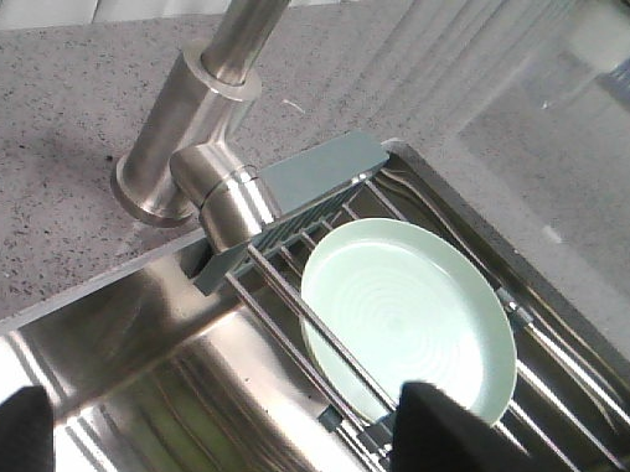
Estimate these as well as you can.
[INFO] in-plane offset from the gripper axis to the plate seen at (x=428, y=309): 16.9 centimetres to the right, then 13.8 centimetres down.
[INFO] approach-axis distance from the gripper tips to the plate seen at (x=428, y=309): 34.9 centimetres.
